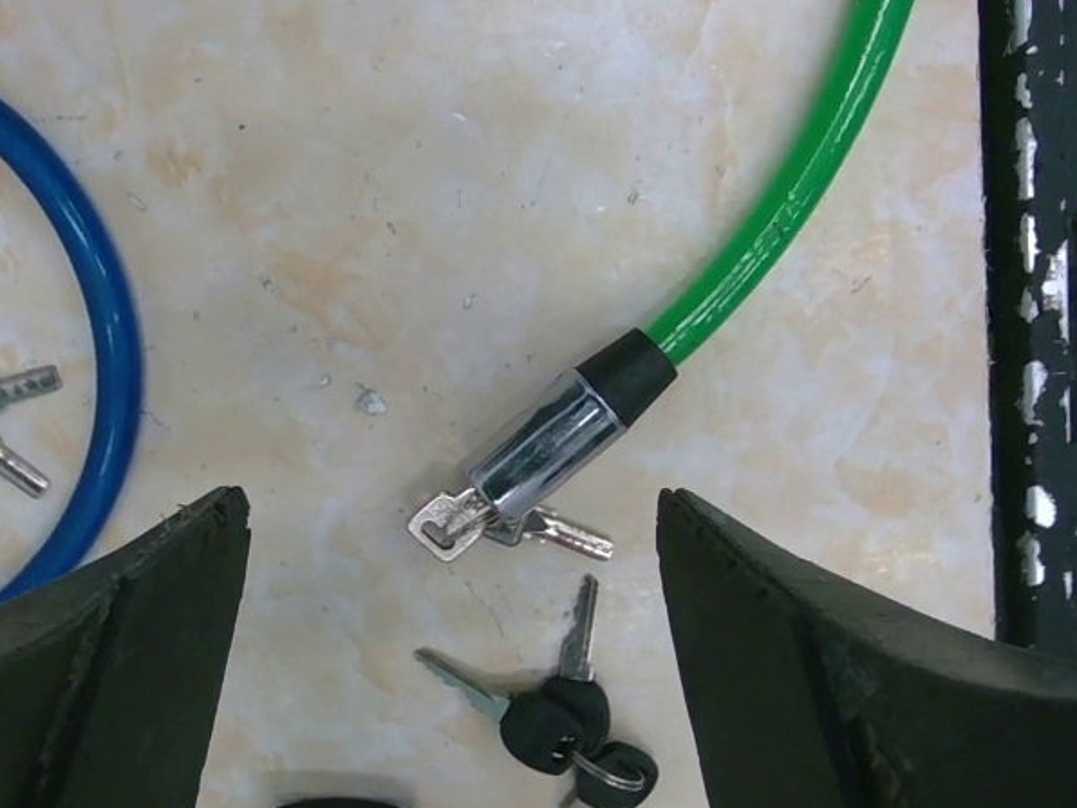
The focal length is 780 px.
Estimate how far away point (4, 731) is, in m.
0.069
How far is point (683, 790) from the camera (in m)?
0.236
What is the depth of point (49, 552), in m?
0.229
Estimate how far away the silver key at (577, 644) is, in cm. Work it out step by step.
True span ≈ 2.8 cm
Opposite edges: (575, 680), (581, 586)
Span in the image = √((581 − 575)² + (680 − 586)²) = 94 px
Distance from the camera = focal length × true span ÷ span in the image = 780 × 2.8 ÷ 94 = 23.2 cm
